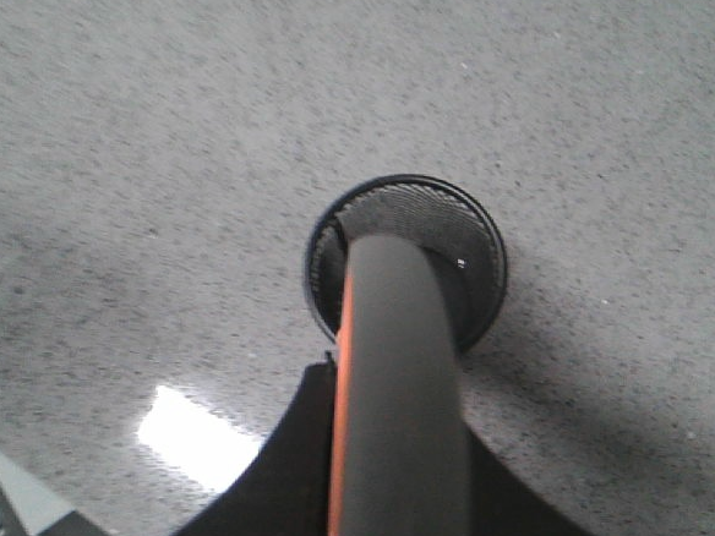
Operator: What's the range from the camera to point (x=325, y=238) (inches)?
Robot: It's about 10.8 in away.
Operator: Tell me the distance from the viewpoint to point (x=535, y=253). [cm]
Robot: About 35.7 cm.
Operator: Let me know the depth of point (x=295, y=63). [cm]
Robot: Close to 40.6 cm.
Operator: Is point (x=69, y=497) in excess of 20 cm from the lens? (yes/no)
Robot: yes
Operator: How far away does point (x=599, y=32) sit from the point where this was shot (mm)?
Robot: Approximately 398 mm.
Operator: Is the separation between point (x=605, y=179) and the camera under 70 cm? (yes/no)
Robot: yes
